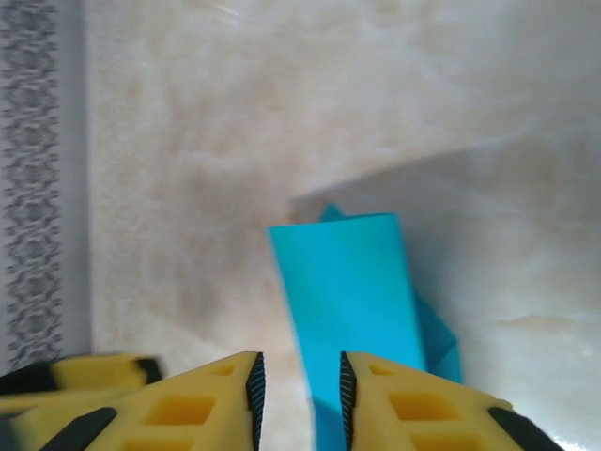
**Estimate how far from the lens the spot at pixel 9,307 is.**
Approx. 55.8 cm.

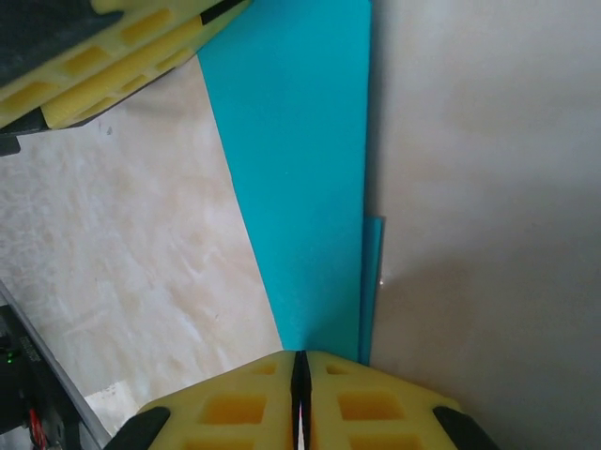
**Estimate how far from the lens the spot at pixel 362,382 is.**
Approx. 7.2 cm.

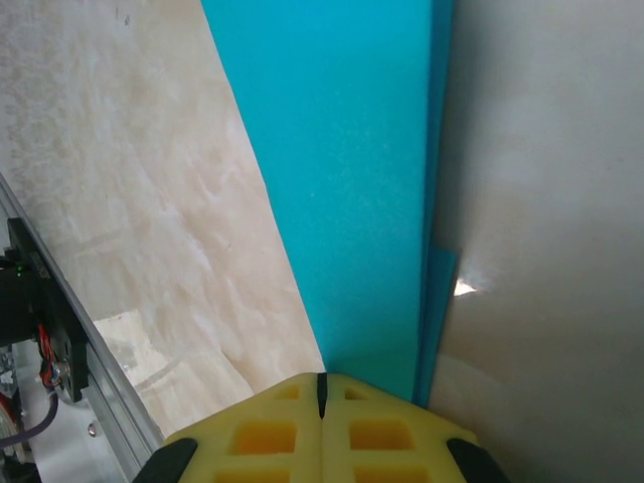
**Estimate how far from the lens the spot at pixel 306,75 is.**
Approx. 7.5 cm.

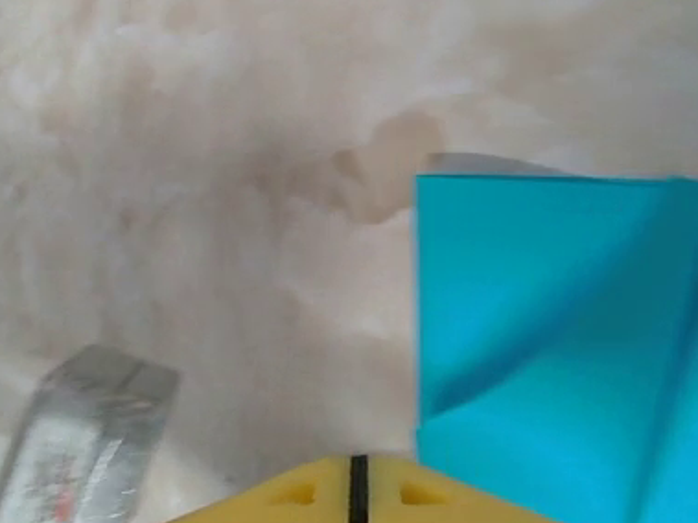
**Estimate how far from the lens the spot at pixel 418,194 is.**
Approx. 17.4 cm.

